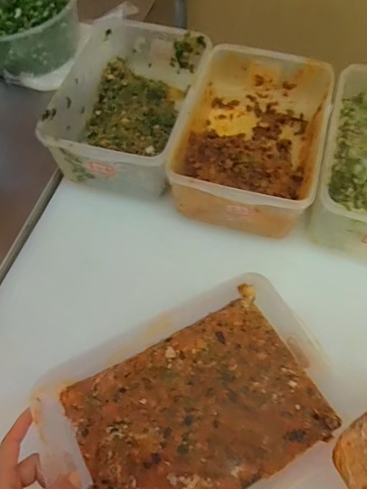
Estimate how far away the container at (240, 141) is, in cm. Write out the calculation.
Opposite edges: (265, 49), (226, 228)
Physical span: about 27.3 cm
Span in pixels = sqrt((265 - 226)^2 + (228 - 49)^2) = 183 px
Focal length: about 380 px
Depth = focal length * physical span / span in pixels = 380 * 27.3 / 183 = 56.7 cm
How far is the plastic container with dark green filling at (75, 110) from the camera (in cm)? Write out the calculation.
Opposite edges: (143, 22), (90, 186)
Physical span: about 27.3 cm
Span in pixels = sqrt((143 - 90)^2 + (186 - 22)^2) = 172 px
Depth = focal length * physical span / span in pixels = 380 * 27.3 / 172 = 60.3 cm
